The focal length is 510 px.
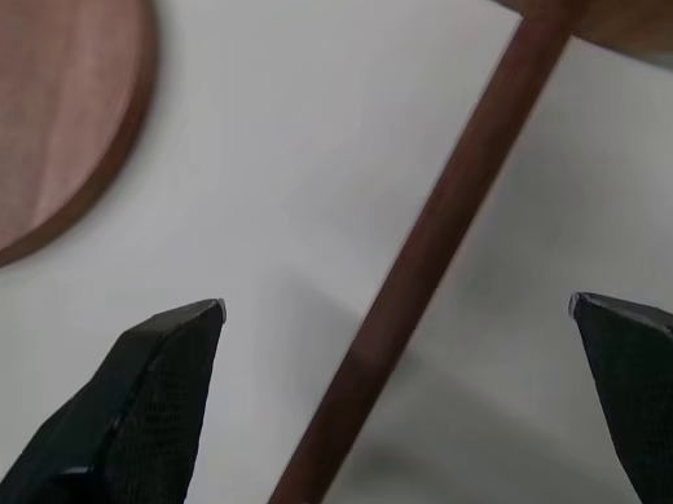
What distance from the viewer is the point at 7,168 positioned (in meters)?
0.169

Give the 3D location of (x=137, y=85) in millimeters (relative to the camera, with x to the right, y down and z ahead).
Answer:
(-65, -54, 169)

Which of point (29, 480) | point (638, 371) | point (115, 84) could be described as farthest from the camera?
point (115, 84)

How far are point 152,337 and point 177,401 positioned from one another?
1.1 centimetres

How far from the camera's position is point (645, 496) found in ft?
0.245

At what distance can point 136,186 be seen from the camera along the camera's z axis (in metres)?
0.175

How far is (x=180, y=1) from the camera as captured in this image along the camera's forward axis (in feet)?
0.598

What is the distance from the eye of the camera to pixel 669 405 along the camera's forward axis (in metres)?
0.069

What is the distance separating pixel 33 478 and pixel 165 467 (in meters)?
0.019

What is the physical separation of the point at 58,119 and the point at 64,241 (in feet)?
0.132

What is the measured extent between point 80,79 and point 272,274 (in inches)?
3.61

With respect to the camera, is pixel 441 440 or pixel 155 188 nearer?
pixel 441 440

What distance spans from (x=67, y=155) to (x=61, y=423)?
13.0cm

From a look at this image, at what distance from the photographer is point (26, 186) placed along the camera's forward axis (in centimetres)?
16.7

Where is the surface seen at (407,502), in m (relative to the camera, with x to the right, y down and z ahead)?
(0.019, 0.066, 0.132)

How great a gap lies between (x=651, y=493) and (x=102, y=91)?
0.586ft

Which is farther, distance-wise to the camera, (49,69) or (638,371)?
(49,69)

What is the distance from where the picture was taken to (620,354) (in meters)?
0.083

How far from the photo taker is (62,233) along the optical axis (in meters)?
0.175

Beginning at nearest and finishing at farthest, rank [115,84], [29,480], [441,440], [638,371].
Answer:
[29,480] < [638,371] < [441,440] < [115,84]

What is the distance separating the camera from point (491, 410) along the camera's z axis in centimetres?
13.1

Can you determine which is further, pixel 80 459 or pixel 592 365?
pixel 592 365

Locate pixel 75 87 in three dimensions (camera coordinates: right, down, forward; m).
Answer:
(-0.086, -0.054, 0.170)
